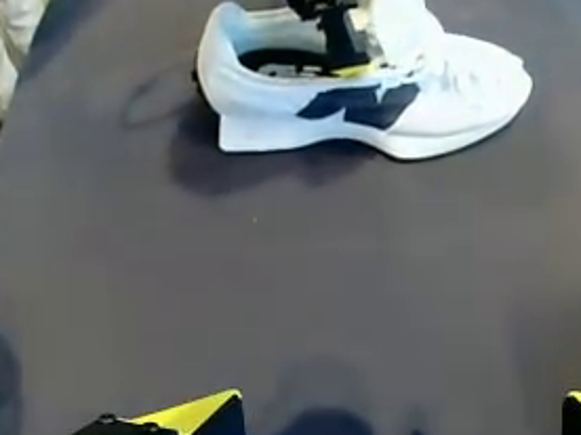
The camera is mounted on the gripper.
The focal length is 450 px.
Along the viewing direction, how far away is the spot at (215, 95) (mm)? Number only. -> 329
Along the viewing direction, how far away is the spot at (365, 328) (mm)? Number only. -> 328
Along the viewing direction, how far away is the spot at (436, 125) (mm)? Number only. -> 342
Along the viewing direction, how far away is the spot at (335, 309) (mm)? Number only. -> 335
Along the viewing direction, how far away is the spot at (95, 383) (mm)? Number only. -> 329
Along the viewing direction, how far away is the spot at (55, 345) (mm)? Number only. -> 342
